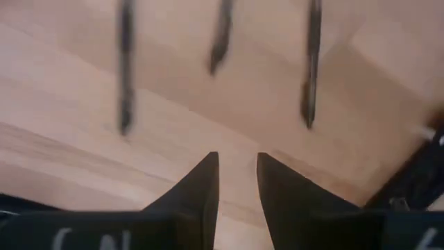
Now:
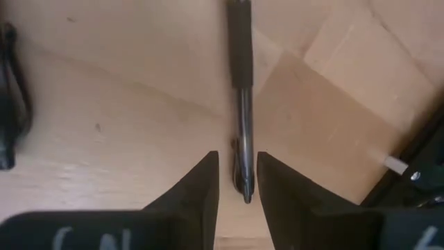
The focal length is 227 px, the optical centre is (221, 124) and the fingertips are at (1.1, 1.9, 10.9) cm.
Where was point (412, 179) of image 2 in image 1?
[440, 143]
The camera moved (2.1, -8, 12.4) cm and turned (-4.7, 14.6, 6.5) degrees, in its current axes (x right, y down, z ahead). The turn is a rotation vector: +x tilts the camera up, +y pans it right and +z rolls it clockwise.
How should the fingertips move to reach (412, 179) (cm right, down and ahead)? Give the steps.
In image 1: (440, 143)
Lens distortion: small
Without the rotation = (440, 143) rotated by (4.7, -14.6, -6.5) degrees = (349, 105)
Disparity in y = 105 - 179 = -74 px
Pixels from centre = 105 - 124 = -19 px
Depth = (focal length * move down - pixels from centre * move ahead) / disparity = (227 * (-8) - (-19) * 12.4) / (-74) = (-1816 - (-235.6)) / (-74) = -1580.4 / (-74) = 21.4 cm
Right of the camera ≈ 18.2 cm
Down from the camera ≈ 5.2 cm
From the fingertips = (right, down, depth) - fingertips = (18.2, 5.2, 21.4) - (1.1, 1.9, 10.9) = (17.1, 3.3, 10.5) cm
Between the fingers? no
